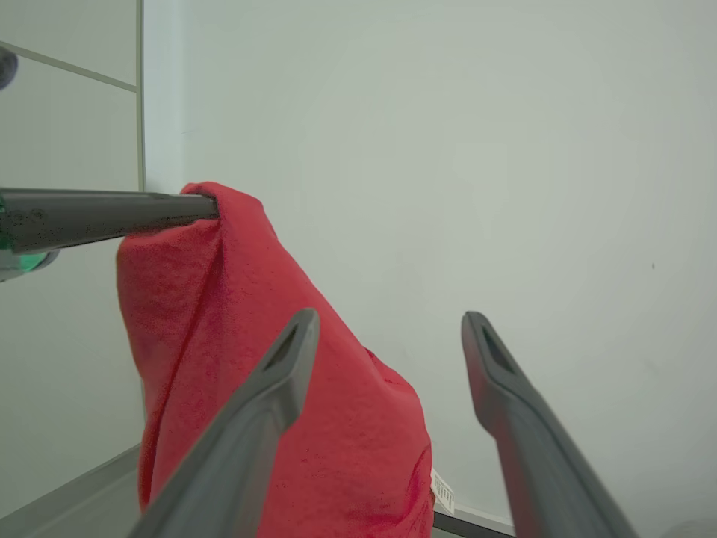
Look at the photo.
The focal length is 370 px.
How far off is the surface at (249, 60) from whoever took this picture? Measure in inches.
Roughly 34.3 in.
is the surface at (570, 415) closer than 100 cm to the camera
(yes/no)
yes
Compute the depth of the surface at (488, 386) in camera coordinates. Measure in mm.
Roughly 77 mm from the viewpoint.
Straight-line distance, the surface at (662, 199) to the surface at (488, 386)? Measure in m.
It's about 0.633 m.
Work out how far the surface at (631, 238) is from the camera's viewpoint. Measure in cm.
53.9 cm, roughly.
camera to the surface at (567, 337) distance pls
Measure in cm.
Its depth is about 59.4 cm.
